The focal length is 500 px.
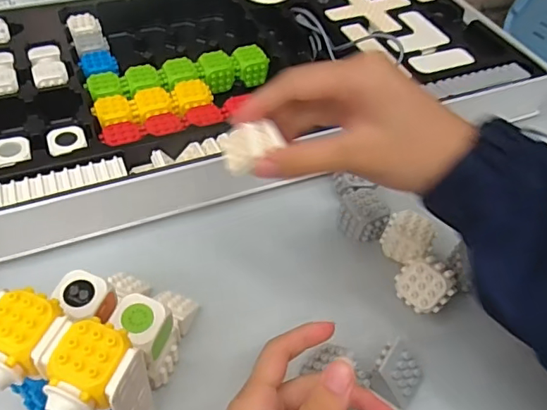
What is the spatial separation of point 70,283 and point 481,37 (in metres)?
0.488

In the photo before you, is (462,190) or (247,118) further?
(247,118)

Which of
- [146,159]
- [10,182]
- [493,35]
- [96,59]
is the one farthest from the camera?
[493,35]

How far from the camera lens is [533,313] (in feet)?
0.863

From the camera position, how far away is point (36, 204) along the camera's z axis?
357 millimetres

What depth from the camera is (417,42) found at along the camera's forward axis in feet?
1.796

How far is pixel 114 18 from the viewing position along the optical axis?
54.5cm

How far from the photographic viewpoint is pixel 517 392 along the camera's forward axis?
35.3cm

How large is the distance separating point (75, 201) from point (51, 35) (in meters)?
0.214

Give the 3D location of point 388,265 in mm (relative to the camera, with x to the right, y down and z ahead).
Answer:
(90, 48, 407)

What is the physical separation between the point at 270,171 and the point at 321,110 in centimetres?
5.8

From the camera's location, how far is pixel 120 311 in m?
0.286

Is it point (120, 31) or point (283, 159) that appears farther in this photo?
point (120, 31)

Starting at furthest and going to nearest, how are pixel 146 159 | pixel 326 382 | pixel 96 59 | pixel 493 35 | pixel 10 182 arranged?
pixel 493 35 → pixel 96 59 → pixel 146 159 → pixel 10 182 → pixel 326 382

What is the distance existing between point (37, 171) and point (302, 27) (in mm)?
340

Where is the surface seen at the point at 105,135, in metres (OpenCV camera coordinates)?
(-0.143, -0.059, 0.412)

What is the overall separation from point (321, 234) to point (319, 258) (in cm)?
2.3

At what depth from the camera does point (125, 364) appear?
0.758ft

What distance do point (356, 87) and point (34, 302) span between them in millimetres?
196

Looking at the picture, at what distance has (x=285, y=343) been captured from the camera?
12.06 inches

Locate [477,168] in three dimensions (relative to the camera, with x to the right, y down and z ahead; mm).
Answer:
(103, -19, 264)

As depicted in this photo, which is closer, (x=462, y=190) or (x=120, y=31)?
(x=462, y=190)

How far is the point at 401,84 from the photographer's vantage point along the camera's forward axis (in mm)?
265
